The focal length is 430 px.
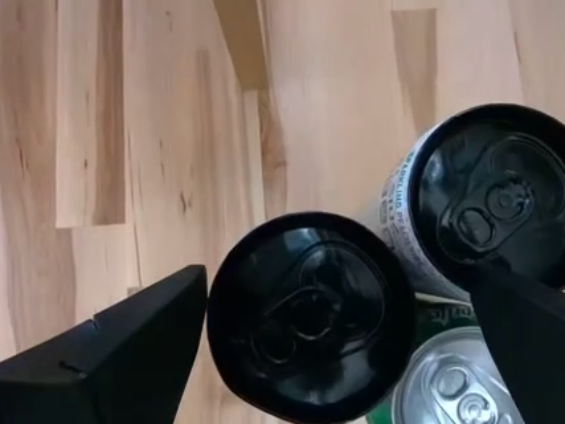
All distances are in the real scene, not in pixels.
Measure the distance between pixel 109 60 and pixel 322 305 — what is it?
25.2 centimetres

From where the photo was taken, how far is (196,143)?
28.2cm

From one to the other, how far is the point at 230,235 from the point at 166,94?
0.103 metres

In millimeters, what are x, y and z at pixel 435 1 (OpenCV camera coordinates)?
(107, -145, 290)

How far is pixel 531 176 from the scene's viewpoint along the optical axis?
115 millimetres

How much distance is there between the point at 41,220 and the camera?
0.279 m

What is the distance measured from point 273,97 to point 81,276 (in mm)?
167

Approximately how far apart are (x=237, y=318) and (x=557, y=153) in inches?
3.91

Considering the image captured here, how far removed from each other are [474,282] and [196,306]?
68 mm

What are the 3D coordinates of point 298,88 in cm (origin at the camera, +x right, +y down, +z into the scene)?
(1.1, -8.2, 28.5)

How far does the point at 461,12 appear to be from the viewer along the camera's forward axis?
28.8cm

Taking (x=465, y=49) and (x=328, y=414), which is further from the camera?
(x=465, y=49)

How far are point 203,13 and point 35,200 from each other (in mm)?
165

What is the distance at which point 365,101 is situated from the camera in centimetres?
28.2

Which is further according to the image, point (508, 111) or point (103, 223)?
point (103, 223)

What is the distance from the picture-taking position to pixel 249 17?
20.5 centimetres

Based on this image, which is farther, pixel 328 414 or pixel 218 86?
pixel 218 86

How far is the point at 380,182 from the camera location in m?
0.275

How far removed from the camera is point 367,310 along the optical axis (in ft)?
0.376

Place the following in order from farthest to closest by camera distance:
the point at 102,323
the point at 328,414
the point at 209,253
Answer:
the point at 209,253, the point at 328,414, the point at 102,323

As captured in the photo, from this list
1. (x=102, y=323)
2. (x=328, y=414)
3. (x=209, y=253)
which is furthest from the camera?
(x=209, y=253)

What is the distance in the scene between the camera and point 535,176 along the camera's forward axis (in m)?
0.114

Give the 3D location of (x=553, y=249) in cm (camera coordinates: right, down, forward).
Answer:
(7.3, 1.0, 11.1)
